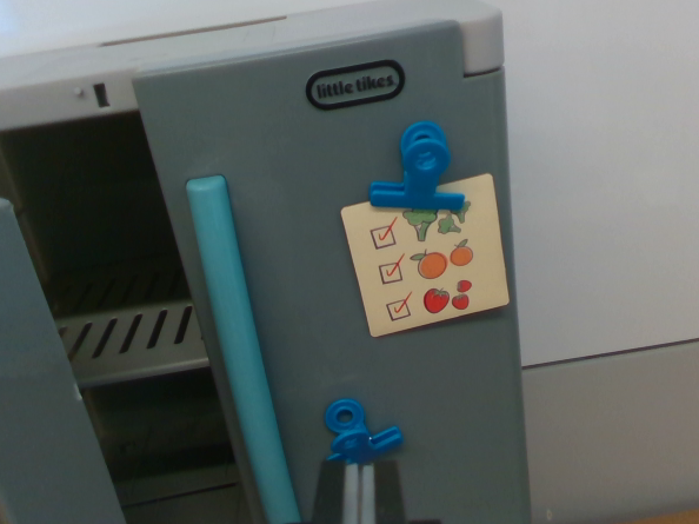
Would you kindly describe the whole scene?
A grey toy fridge or cabinet with a teal handle and a Little Tikes logo stands in front of a pale wall. Blue clips are on its front, one of them holding a card with pictures of produce and ticked boxes. To the left, an open section shows a slotted shelf, and gripper fingers reach in from the bottom edge.
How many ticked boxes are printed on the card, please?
Three.
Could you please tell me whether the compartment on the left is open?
Yes, it is open.
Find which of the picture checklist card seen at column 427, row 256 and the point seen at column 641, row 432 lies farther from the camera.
point seen at column 641, row 432
